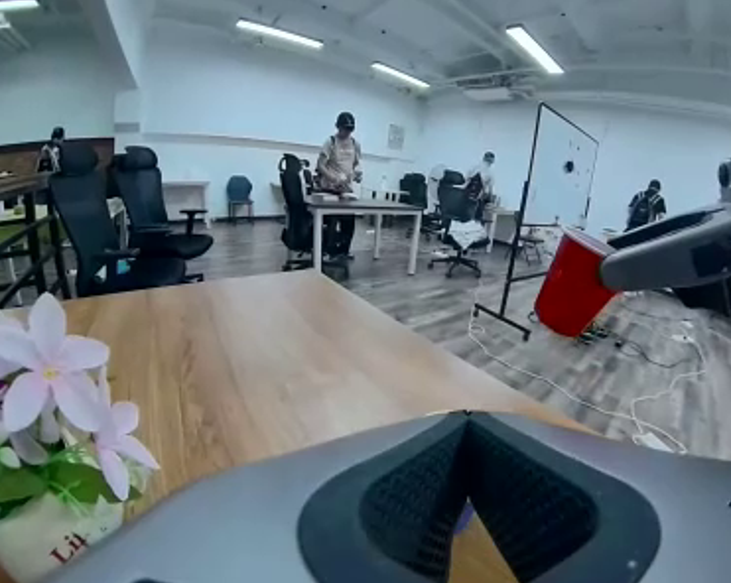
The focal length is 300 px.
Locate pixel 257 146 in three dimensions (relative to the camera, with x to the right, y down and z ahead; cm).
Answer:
(-200.1, -246.2, 502.7)

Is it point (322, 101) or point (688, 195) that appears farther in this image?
point (322, 101)

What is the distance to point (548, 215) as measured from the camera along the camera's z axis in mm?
2057

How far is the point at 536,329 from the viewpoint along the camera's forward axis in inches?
84.43

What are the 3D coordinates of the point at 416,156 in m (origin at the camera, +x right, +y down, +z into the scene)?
(1.053, -3.098, 6.375)

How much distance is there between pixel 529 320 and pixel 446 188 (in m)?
1.920

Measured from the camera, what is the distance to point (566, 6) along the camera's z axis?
7.147 feet

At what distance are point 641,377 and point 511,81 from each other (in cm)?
509.3

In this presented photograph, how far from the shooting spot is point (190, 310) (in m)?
0.593

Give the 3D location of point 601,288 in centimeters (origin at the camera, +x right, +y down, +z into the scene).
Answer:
(15.9, 0.0, 16.0)

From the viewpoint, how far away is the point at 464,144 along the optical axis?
5269mm

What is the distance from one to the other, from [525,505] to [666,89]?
5.249 metres

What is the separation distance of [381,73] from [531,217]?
5146mm

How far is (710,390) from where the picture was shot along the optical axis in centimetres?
112.0

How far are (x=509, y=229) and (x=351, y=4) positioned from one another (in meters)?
4.282

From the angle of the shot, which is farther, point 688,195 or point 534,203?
point 688,195

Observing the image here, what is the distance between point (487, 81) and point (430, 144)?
1.872 meters

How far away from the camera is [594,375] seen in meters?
1.520

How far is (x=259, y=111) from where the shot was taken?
4763 mm

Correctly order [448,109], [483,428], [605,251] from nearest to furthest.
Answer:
[483,428]
[605,251]
[448,109]

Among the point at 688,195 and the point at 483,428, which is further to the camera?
the point at 688,195

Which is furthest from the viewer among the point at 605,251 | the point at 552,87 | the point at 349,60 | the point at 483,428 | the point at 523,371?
the point at 349,60

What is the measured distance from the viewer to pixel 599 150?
3.278 m
